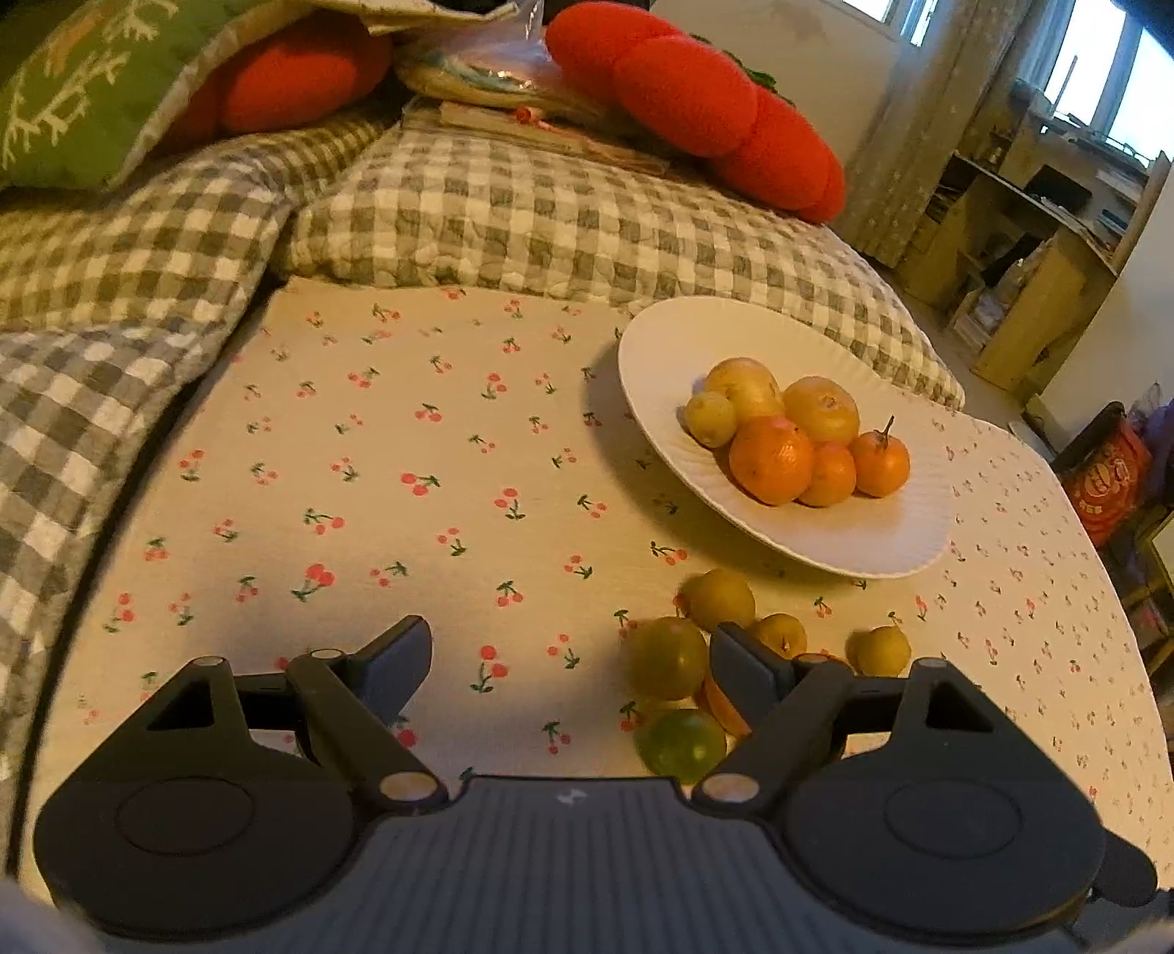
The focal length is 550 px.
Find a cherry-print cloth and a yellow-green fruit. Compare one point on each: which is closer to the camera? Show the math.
Cherry-print cloth: at (446, 455), depth: about 25.0 cm
Yellow-green fruit: at (715, 597), depth: about 21.1 cm
Comparison: 21.1 < 25.0
Answer: yellow-green fruit
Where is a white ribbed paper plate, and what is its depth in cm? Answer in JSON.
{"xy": [679, 339], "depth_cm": 30.1}
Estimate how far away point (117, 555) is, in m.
0.17
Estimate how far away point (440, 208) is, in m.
0.30
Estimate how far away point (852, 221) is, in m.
1.84
